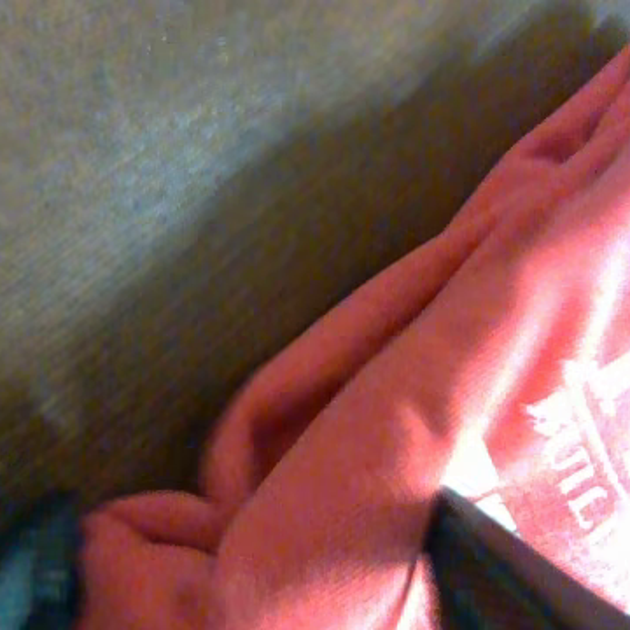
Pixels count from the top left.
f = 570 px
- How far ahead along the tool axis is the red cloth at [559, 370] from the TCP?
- Still 0.012 meters.
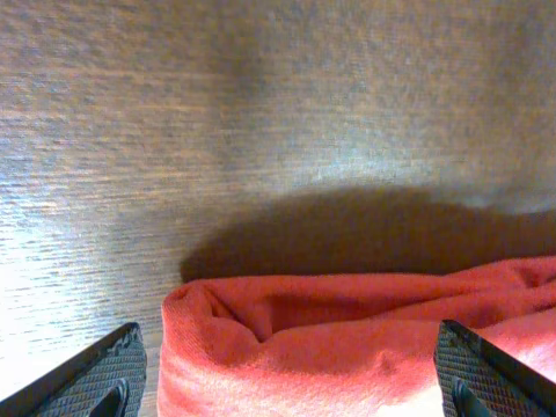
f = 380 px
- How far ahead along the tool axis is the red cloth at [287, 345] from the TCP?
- Still 0.017 meters.
